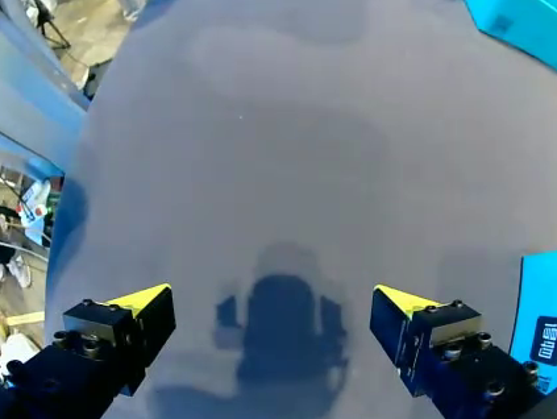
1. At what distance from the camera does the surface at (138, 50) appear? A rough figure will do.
Depth: 35 centimeters.
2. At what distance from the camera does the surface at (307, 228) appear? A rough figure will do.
Depth: 29 centimeters.
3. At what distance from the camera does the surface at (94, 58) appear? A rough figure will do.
Depth: 130 centimeters.
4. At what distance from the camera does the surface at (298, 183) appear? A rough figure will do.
Depth: 30 centimeters.
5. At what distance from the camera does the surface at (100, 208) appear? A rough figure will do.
Depth: 30 centimeters.
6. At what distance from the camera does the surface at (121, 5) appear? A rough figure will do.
Depth: 119 centimeters.
